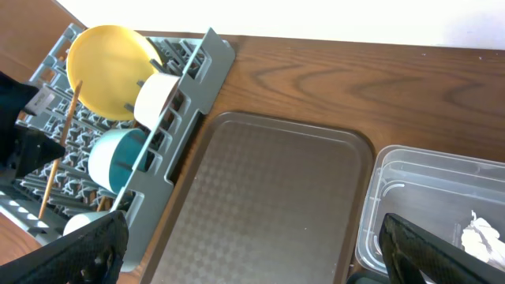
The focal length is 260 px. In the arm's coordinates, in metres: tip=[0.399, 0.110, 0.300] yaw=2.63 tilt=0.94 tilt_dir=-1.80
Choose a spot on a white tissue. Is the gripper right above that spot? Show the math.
White tissue: pixel (483, 244)
Where the gripper would land: (329, 258)
Offset right in the image: about 0.170 m
Offset up in the image: about 0.014 m
Image right, in the arm's axes = (cos(yaw), sin(yaw)) = (cos(2.63), sin(2.63)) = (-0.872, 0.490)
Image up, in the arm's axes = (-sin(yaw), cos(yaw)) = (-0.490, -0.872)
Move = offset right * image right + offset up * image up = 0.170 * (-0.872, 0.490) + 0.014 * (-0.490, -0.872) = (-0.155, 0.071) m
Target = tip + move = (0.399, 0.110) + (-0.155, 0.071) = (0.244, 0.181) m
Distance to move = sqrt((-0.155)^2 + 0.071^2) = 0.170 m
Lined up (within 0.02 m)? 0.170 >= 0.02, so no
